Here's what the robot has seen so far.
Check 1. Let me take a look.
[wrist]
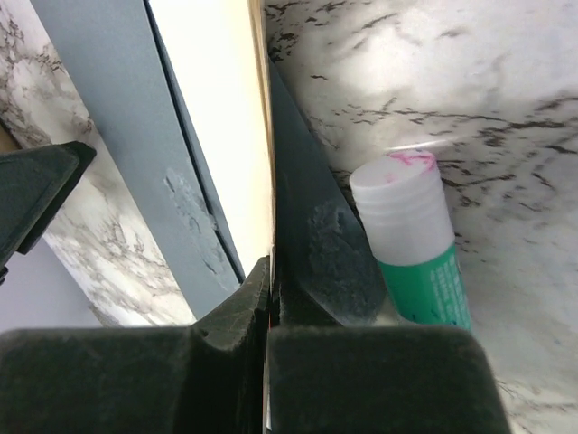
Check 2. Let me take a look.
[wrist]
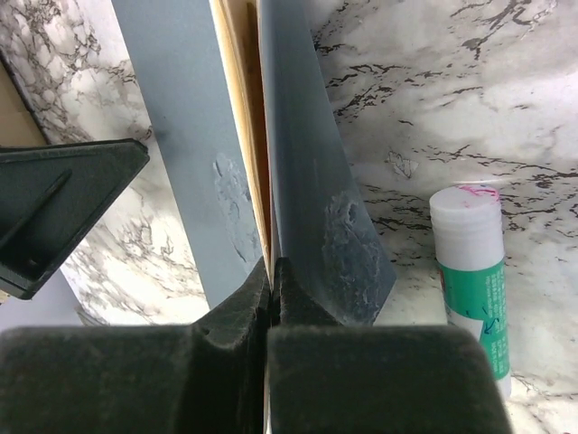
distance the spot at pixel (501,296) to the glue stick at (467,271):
0.016 metres
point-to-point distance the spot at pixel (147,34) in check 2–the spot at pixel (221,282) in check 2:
0.157 metres
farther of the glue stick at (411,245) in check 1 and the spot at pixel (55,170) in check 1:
the spot at pixel (55,170) in check 1
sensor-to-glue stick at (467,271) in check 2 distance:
0.108 metres
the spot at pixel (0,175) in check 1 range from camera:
0.155 metres
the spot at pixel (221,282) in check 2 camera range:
0.249 metres
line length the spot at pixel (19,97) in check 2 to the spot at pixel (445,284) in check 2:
0.385 metres
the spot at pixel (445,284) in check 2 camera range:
0.117 metres
